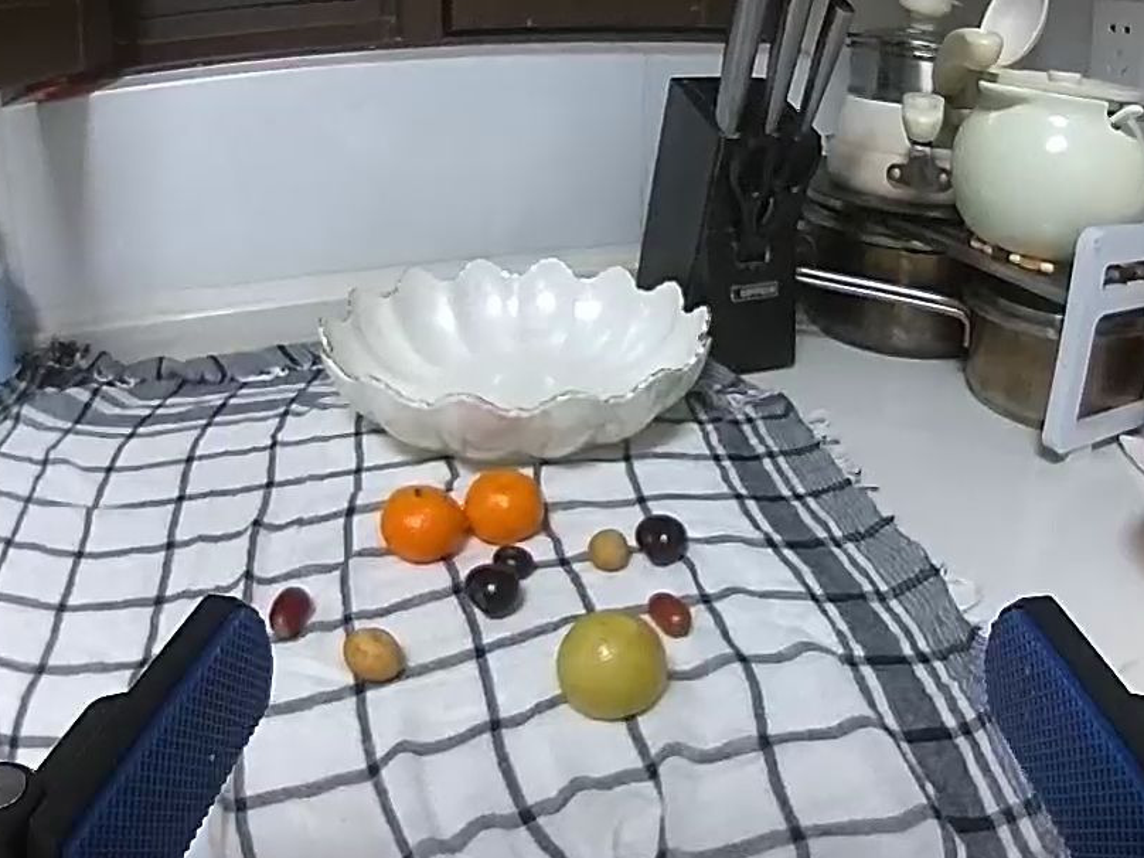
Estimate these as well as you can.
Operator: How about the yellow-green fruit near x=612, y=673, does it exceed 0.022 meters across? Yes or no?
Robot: yes
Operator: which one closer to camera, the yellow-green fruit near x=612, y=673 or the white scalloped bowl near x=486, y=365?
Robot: the yellow-green fruit
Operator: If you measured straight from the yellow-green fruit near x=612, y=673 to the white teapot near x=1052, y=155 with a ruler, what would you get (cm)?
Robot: 44.6 centimeters
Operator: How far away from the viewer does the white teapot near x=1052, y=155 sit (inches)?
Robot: 21.4 inches
